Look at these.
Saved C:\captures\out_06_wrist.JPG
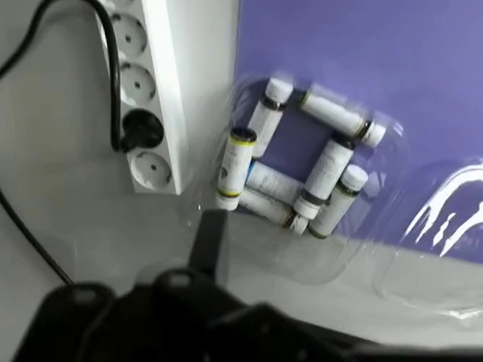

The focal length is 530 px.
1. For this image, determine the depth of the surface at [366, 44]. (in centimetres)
42.8 centimetres
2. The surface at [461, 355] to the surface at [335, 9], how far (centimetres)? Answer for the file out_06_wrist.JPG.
37.1 centimetres
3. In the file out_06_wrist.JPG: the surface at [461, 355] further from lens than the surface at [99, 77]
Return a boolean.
false
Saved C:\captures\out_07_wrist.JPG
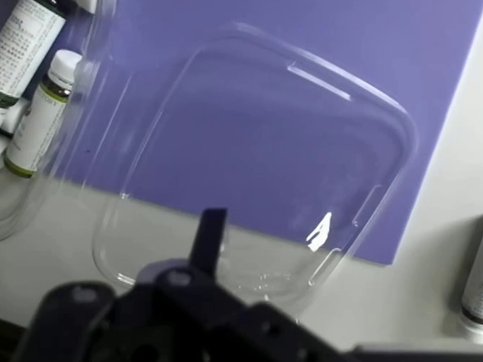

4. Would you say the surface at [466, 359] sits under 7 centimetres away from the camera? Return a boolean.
false
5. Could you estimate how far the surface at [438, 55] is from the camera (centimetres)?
27.1 centimetres
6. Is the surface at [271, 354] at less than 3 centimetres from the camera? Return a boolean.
false
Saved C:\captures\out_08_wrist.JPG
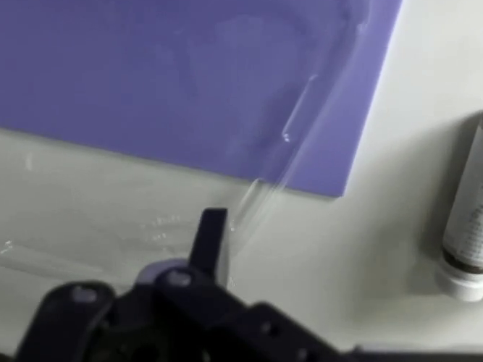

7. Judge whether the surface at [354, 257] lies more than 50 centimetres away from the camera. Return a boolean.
false
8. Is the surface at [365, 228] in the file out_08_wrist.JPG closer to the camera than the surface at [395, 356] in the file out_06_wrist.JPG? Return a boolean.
false
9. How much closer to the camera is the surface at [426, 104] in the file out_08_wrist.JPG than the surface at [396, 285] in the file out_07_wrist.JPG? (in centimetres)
12.2 centimetres
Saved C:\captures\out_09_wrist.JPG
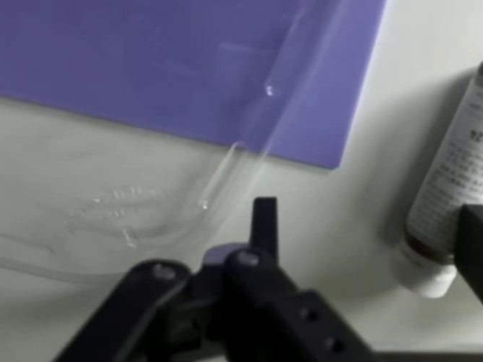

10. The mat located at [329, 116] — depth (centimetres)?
17.7 centimetres
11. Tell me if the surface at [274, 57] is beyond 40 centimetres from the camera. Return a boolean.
false
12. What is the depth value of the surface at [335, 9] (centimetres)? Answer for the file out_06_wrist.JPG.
42.2 centimetres
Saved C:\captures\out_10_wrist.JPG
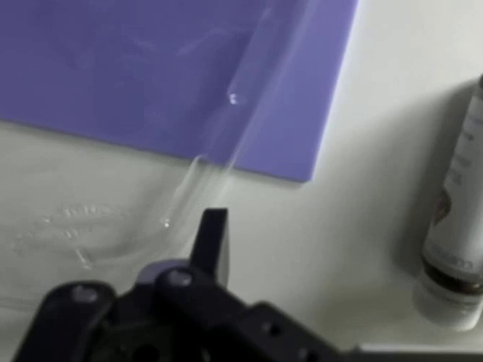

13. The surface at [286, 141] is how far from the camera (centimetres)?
16.6 centimetres
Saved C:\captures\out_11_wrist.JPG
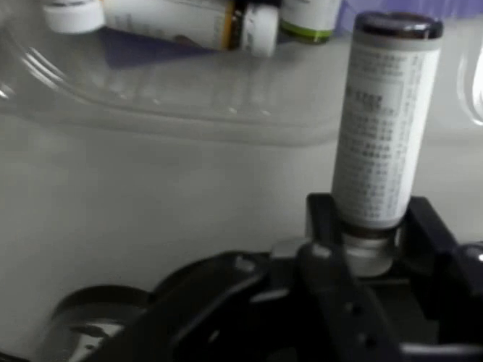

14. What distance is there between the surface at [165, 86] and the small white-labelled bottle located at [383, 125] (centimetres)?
14.4 centimetres
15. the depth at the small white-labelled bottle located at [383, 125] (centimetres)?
14.5 centimetres
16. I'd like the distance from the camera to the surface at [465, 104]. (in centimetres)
25.3 centimetres
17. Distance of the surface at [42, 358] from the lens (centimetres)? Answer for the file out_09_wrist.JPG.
24.2 centimetres
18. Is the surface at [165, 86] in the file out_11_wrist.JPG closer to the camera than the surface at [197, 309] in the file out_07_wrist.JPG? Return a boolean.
false
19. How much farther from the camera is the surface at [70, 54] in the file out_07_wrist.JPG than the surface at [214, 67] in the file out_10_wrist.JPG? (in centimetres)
13.6 centimetres
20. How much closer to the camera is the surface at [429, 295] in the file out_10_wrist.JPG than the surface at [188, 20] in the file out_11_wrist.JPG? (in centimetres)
5.8 centimetres
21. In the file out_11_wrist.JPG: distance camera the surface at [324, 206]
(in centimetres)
15.5 centimetres
